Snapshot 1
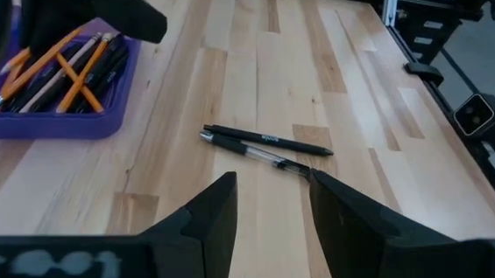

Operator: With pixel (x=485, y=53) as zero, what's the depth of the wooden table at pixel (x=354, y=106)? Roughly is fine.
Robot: -208 cm
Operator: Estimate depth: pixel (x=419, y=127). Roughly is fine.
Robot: 38 cm
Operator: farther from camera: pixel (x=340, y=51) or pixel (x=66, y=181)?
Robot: pixel (x=340, y=51)
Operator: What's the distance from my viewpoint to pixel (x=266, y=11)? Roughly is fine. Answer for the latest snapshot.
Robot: 55 cm
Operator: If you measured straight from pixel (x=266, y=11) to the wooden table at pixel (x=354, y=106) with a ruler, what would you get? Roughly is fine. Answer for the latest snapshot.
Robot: 28 cm
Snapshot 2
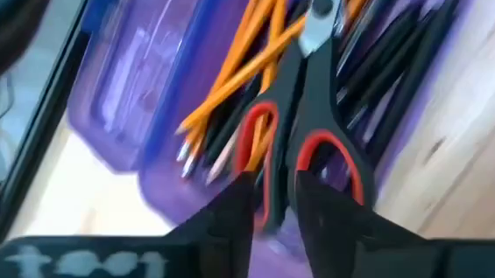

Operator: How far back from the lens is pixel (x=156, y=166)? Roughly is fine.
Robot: 21 cm
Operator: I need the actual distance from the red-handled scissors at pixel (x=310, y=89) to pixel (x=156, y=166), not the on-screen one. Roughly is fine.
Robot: 13 cm
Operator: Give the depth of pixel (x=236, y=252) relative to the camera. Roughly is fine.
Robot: 6 cm
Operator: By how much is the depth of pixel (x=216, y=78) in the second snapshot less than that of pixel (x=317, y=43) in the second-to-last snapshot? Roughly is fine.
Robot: 29 cm
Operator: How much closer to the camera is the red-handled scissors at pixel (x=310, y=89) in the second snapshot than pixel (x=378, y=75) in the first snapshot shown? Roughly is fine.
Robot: 33 cm
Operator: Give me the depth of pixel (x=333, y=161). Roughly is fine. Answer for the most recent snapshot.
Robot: 15 cm
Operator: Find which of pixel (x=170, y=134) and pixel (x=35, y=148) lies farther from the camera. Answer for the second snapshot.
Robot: pixel (x=35, y=148)
